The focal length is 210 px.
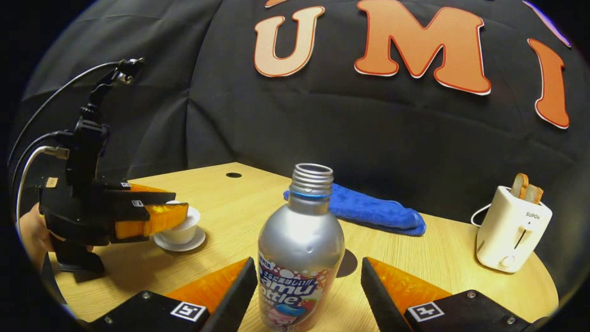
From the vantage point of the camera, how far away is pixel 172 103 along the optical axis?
2.208 ft

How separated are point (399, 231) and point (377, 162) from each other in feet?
0.631

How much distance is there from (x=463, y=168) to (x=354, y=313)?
1.368 ft

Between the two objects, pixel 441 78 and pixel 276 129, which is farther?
pixel 276 129

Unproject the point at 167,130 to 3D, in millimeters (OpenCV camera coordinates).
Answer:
(-512, -164, 693)

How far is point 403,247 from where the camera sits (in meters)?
0.318

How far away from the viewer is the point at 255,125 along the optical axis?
613 mm

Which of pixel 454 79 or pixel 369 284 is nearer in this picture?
pixel 369 284

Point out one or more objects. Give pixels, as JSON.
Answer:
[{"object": "teacup", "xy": [181, 232]}]

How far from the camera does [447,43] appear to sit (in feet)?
0.897

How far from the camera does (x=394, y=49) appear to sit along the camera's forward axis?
14.31 inches

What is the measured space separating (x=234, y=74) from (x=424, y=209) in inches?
28.33

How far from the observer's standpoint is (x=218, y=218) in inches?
13.72

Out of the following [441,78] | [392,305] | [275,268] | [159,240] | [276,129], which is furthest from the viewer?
[276,129]

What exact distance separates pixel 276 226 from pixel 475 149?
47.4cm

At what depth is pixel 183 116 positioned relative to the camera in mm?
701

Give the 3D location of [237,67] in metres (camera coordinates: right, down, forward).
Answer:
(-0.190, -0.362, 0.578)

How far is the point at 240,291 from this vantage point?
0.336 ft
